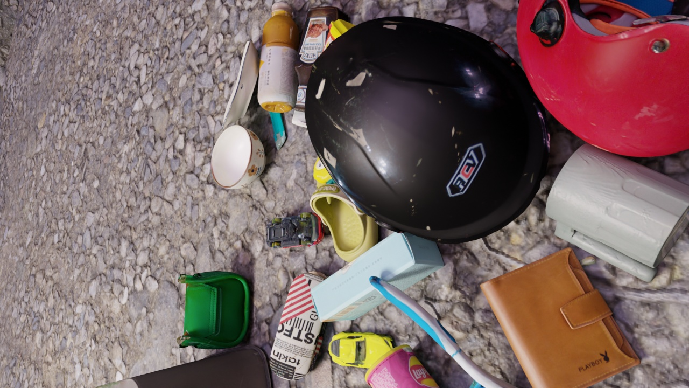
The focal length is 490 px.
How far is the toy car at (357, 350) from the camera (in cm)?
68.5
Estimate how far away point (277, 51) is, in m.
0.828
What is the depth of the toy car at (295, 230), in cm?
78.9
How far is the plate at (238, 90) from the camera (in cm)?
90.3
